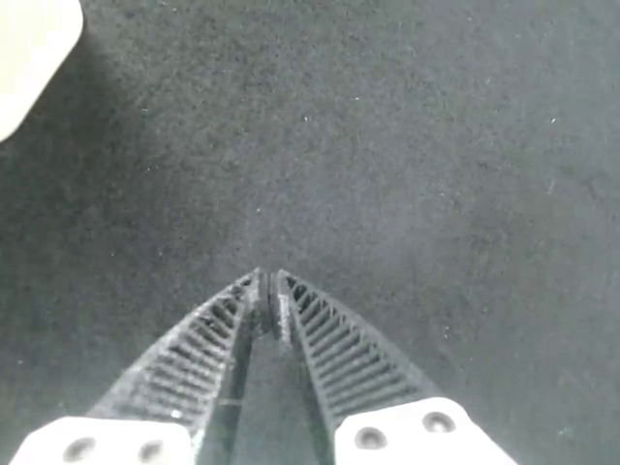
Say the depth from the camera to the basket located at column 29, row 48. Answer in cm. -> Around 14.6 cm.
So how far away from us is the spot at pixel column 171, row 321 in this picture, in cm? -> Around 15.4 cm.
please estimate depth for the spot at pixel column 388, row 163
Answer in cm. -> Around 18.4 cm.
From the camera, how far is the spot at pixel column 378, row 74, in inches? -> Around 7.4 in.
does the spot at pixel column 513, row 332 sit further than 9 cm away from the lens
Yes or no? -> Yes.
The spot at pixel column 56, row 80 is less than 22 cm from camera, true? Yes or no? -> Yes.
